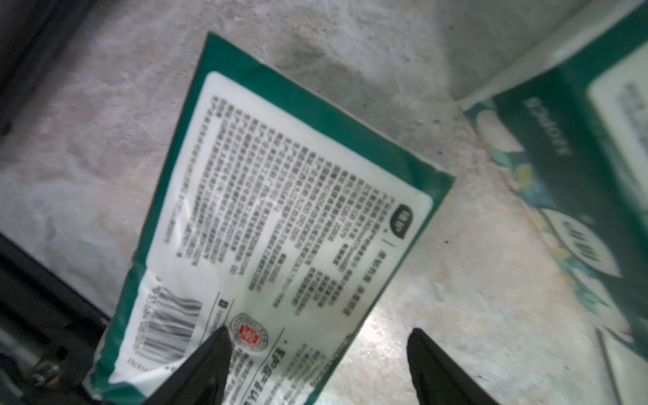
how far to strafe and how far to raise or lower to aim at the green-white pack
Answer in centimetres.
About 1.4 centimetres to the left and 5.0 centimetres up.
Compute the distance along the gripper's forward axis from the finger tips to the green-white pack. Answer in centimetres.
1.1 centimetres ahead.
